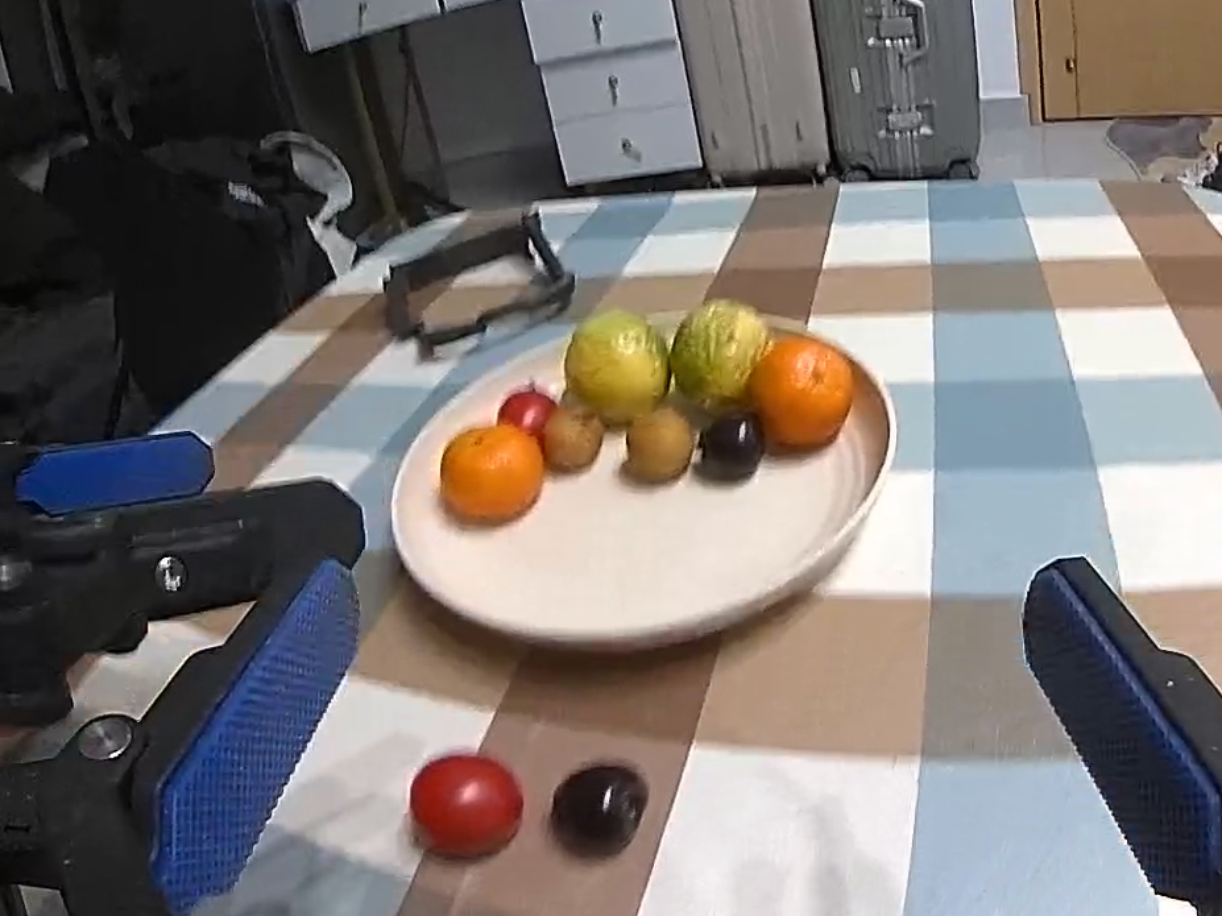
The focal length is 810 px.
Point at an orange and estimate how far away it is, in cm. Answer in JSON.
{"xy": [800, 392], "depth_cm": 30.7}
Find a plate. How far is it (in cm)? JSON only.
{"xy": [629, 580], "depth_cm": 27.7}
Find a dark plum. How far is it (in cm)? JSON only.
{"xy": [599, 807], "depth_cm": 18.1}
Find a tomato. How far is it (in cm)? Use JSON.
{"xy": [467, 804], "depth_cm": 17.9}
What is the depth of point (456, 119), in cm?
233.4
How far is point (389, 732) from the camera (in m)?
0.231
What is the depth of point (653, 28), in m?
1.725
